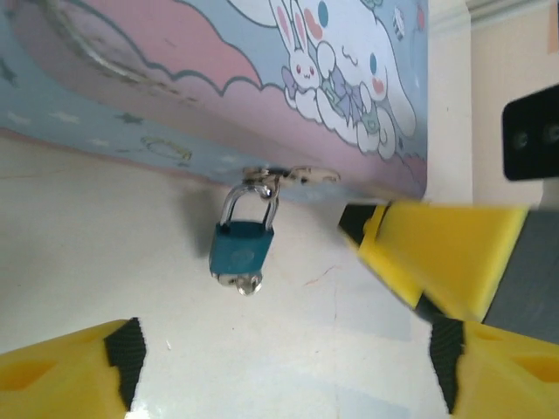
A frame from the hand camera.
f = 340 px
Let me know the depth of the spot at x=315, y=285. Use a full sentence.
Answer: The spot at x=315, y=285 lies at roughly 22.6cm from the camera.
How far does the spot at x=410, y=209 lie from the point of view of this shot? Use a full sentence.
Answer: Relative to the camera, the spot at x=410, y=209 sits at a depth of 11.9cm.
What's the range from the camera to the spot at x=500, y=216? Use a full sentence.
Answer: As far as I can tell, the spot at x=500, y=216 is 9.7cm from the camera.
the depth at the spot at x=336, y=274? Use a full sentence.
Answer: The spot at x=336, y=274 lies at roughly 24.6cm from the camera.
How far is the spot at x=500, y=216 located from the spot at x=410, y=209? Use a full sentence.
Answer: The actual distance between the spot at x=500, y=216 and the spot at x=410, y=209 is close to 2.8cm.
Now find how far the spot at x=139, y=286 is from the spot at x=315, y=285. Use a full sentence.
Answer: The spot at x=315, y=285 and the spot at x=139, y=286 sit about 12.2cm from each other.
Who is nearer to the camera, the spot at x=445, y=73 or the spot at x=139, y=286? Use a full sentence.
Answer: Comparing the spot at x=445, y=73 and the spot at x=139, y=286, the smaller distance from the camera belongs to the spot at x=139, y=286.
